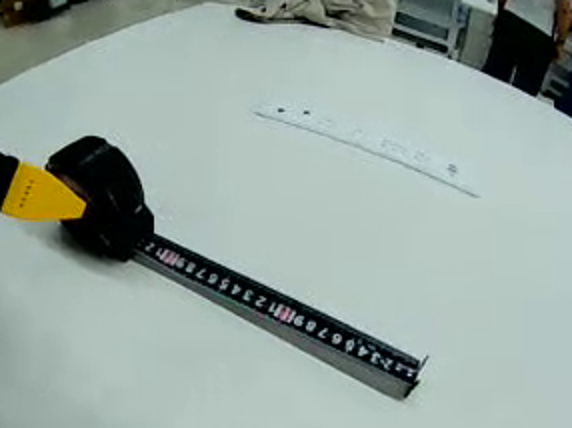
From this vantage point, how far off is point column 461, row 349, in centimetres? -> 30.2
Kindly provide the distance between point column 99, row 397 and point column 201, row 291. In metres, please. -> 0.107
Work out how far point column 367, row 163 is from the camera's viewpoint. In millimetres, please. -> 485
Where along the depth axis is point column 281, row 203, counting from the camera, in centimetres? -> 40.2
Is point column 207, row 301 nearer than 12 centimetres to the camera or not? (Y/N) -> N.
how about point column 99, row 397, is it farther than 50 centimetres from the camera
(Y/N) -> N.
